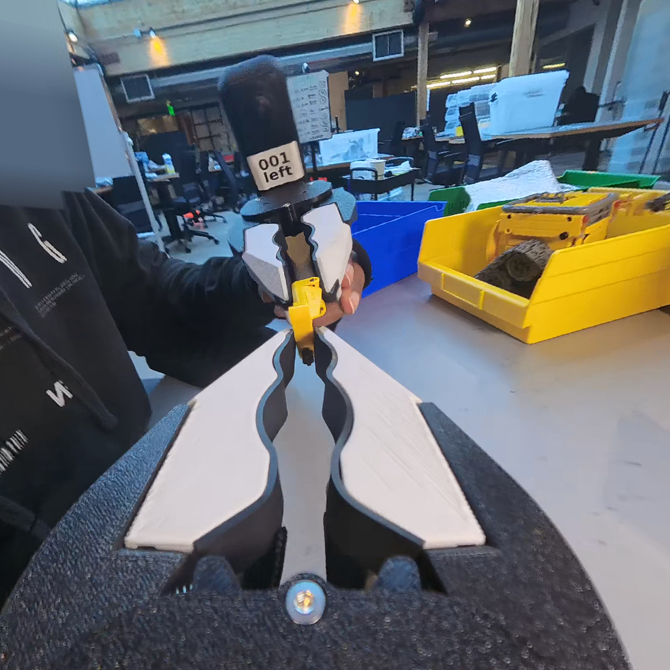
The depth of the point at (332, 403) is 4.1 inches.
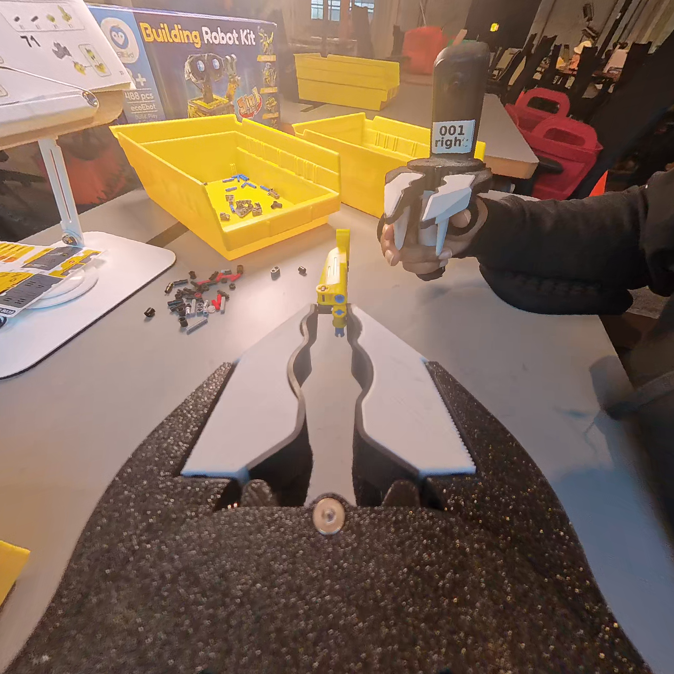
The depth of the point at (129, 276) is 13.6 inches.
